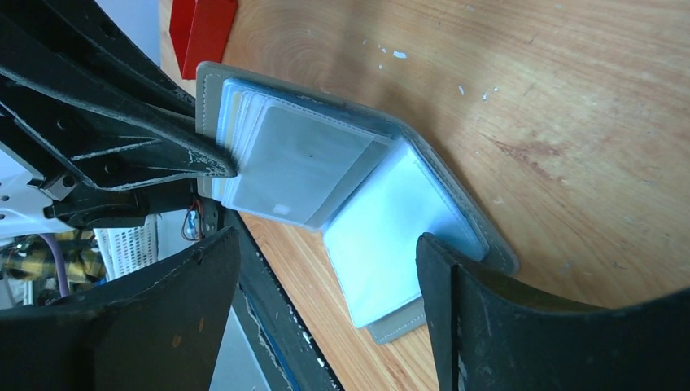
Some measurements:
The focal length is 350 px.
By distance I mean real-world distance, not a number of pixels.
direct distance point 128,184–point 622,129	20.8 cm
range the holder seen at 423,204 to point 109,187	15.9 cm
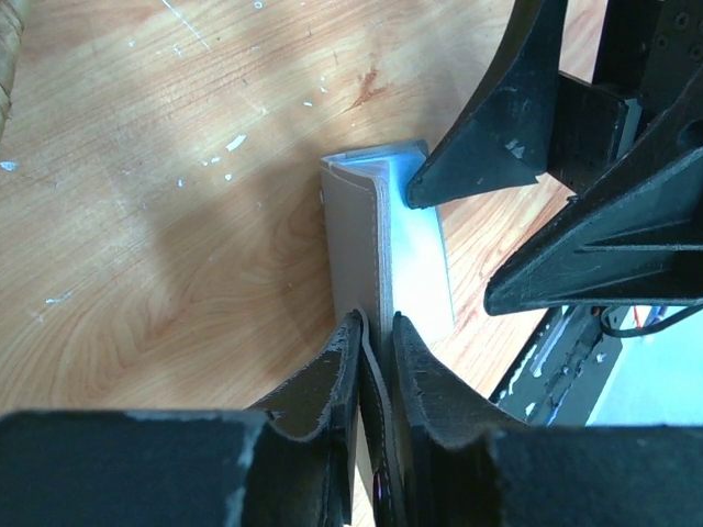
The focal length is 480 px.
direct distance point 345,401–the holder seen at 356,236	6.7 cm
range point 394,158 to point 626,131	9.8 cm
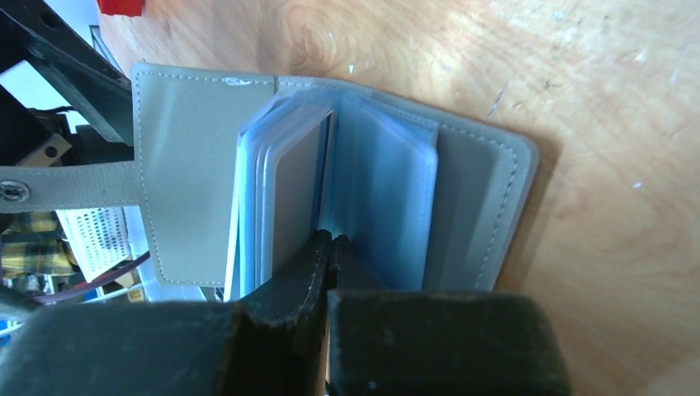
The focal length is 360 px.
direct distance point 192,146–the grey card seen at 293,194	4.9 cm
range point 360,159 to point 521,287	6.3 cm
